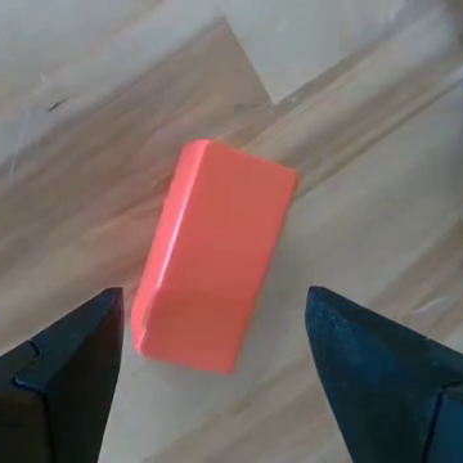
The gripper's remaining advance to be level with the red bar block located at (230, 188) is 0.6 in.
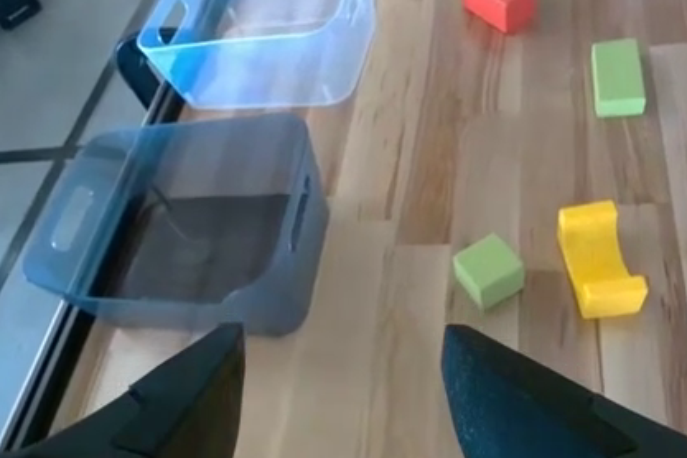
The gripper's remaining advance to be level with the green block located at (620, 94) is 11.4 in.
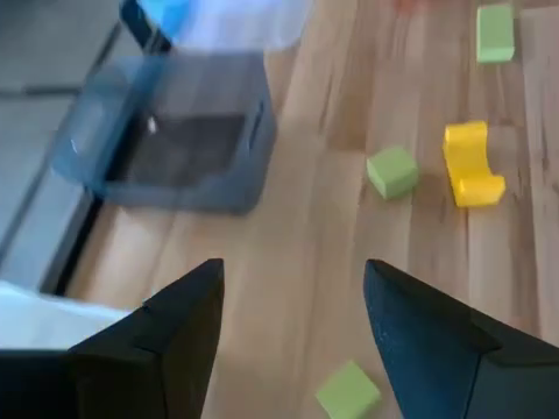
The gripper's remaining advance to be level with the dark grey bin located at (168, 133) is 13.8 in.
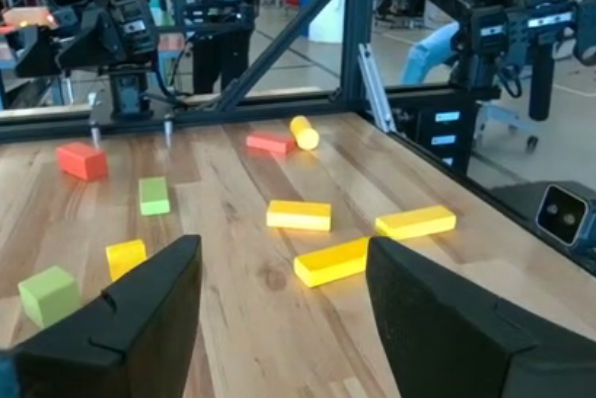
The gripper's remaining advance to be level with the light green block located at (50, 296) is 7.4 in.
